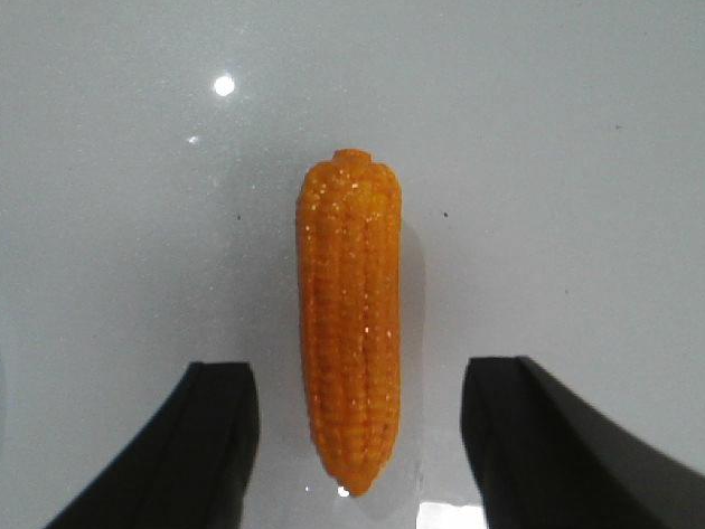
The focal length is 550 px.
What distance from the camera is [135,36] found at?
0.935 feet

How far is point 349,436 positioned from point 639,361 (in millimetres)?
137

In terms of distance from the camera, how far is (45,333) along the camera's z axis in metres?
0.258

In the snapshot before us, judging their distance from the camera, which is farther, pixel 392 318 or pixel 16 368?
pixel 16 368

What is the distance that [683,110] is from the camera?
271 mm

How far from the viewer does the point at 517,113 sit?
27.3 cm

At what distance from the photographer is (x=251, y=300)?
0.259m

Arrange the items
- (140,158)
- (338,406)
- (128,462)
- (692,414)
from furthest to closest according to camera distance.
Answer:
(140,158) → (692,414) → (338,406) → (128,462)

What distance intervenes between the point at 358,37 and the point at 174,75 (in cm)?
9.7

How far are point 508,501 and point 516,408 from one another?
1.6cm

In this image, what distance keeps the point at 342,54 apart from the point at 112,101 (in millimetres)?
119

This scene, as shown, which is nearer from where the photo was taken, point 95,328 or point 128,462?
point 128,462

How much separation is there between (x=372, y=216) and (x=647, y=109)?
15.5 centimetres

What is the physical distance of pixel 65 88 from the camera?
280mm

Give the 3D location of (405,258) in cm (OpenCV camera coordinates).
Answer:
(2.5, -0.3, 26.1)

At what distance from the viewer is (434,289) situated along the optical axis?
0.847 ft

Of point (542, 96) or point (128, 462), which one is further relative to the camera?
point (542, 96)

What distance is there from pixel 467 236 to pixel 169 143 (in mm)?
154

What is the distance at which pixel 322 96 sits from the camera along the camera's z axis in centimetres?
27.6

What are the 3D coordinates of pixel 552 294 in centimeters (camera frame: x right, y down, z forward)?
(9.2, 1.4, 25.7)

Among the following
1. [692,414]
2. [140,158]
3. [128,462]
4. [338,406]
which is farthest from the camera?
[140,158]

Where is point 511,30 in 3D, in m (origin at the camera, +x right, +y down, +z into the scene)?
(0.081, -0.119, 0.281)

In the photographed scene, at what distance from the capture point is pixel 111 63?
282mm
